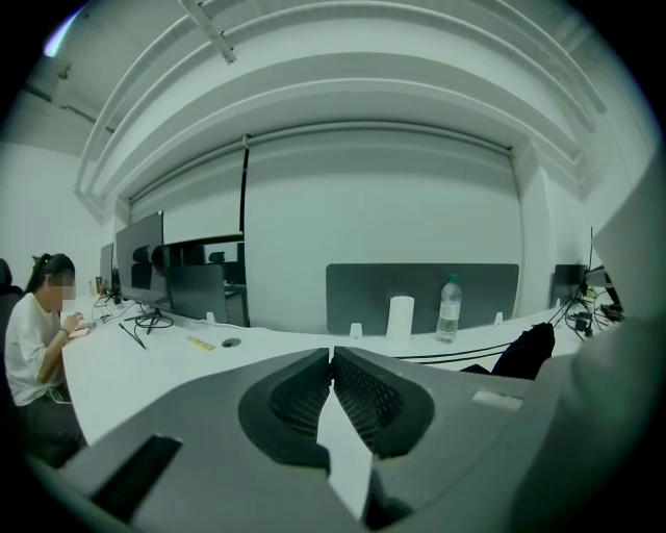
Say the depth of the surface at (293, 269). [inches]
30.7in.

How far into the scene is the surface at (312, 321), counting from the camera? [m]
0.785m.

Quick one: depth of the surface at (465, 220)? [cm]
65.8cm.

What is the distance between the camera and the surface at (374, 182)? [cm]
70.2cm.

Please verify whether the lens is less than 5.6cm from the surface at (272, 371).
No.

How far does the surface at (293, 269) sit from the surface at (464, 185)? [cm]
102.5cm.

